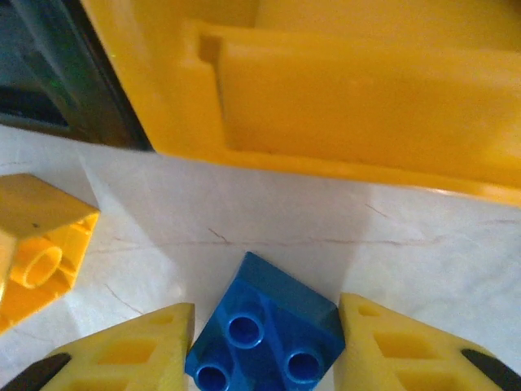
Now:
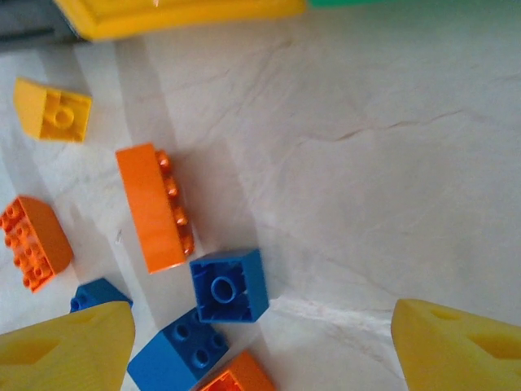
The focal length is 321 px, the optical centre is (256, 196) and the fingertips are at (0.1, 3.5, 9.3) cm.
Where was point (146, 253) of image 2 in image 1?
out of view
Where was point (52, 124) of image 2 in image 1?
[20, 286]
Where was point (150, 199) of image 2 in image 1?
out of view
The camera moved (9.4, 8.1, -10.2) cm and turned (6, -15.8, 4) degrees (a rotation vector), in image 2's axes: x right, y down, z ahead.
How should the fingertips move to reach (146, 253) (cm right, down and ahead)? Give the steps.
In image 1: out of view, so can't triangulate
Estimated depth ≈ 15.8 cm
Right of the camera = (x - centre x) * depth / focal length = (146 - 256) * 15.8 / 321 = -5.4 cm
Down from the camera = (y - centre y) * depth / focal length = (253 - 196) * 15.8 / 321 = 2.8 cm
Offset = (right, down, depth) - fingertips = (-5.4, 2.8, 15.8) - (0.1, 3.5, 9.3) = (-5.5, -0.7, 6.5) cm
Between the fingers? no
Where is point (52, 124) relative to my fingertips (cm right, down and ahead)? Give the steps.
In image 1: (20, 286)
Lens distortion: small
Without the rotation = (20, 286) rotated by (-6, 15.8, -4) degrees = (137, 320)
Parallax in y = 320 - 124 = 196 px
Pixels from centre = 320 - 196 = 124 px
Depth = (focal length * move down - pixels from centre * move ahead) / parallax = (321 * 8.1 - 124 * (-10.2)) / 196 = (2600.1 - (-1264.8)) / 196 = 3864.9 / 196 = 19.7 cm
Right of the camera ≈ -12.7 cm
Down from the camera ≈ -4.5 cm
Offset = (right, down, depth) - fingertips = (-12.7, -4.5, 19.7) - (0.1, 3.5, 9.3) = (-12.8, -8.0, 10.4) cm
Between the fingers? no
